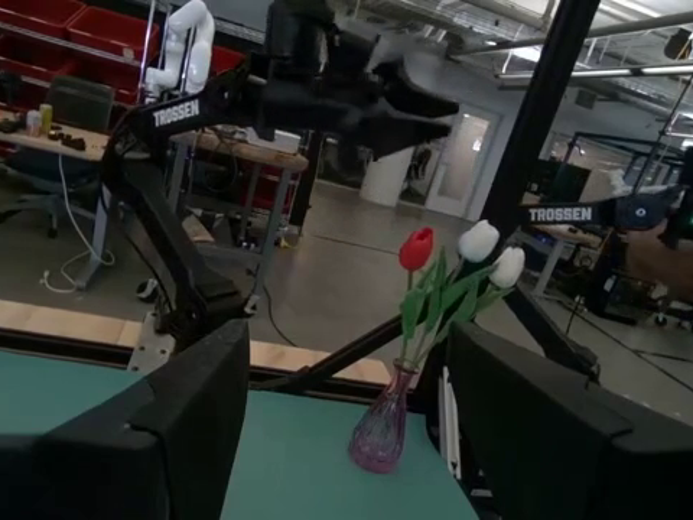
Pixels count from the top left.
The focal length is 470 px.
**To drag the white tulip at [477, 243] toward the middle of the image, which side of it do you hold, right or left?**
left

**Which border of the frame, left or right, lies nearest the white tulip at [477, 243]?**
right

